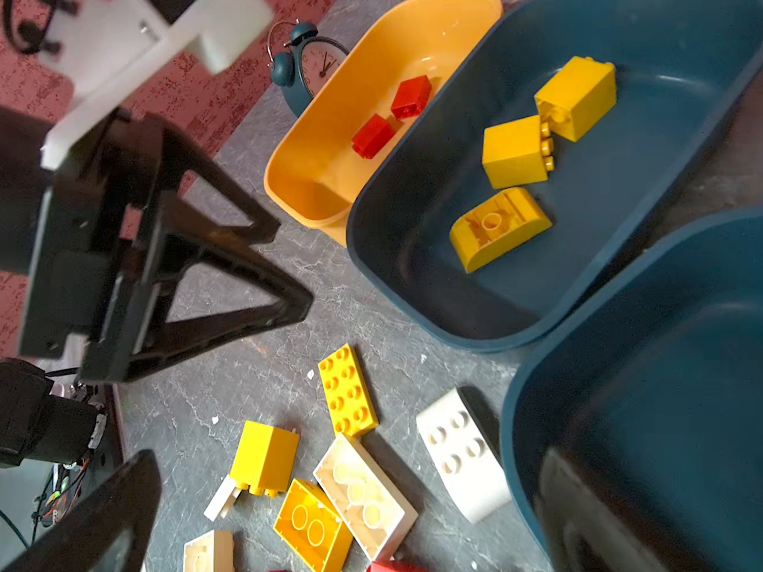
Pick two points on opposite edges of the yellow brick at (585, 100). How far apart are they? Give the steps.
Actual size ~ 4.4 cm
Edges: (557, 72), (602, 117)
Size in the image = sqrt((602 - 557)**2 + (117 - 72)**2) = 64 px
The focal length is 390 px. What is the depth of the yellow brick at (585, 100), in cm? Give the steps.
Depth = focal length * actual size / size in the image = 390 * 4.4 / 64 = 26.8 cm
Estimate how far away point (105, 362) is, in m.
0.13
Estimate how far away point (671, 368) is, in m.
0.20
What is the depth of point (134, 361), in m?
0.14
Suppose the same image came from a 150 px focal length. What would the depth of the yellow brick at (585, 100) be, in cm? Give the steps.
Depth = focal length * actual size / size in the image = 150 * 4.4 / 64 = 10.3 cm
